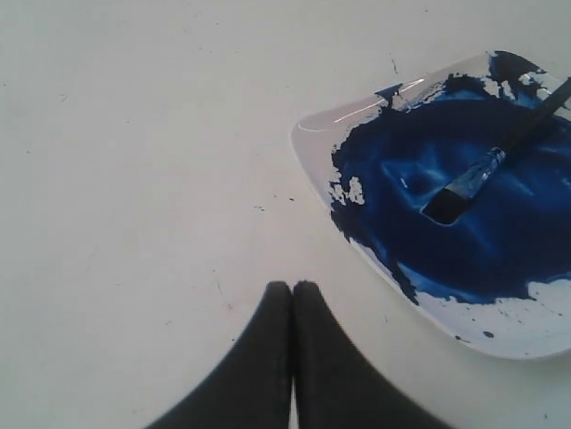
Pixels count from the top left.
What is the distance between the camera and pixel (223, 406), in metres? It's roughly 0.067 m from the lens.
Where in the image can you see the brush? (496, 157)
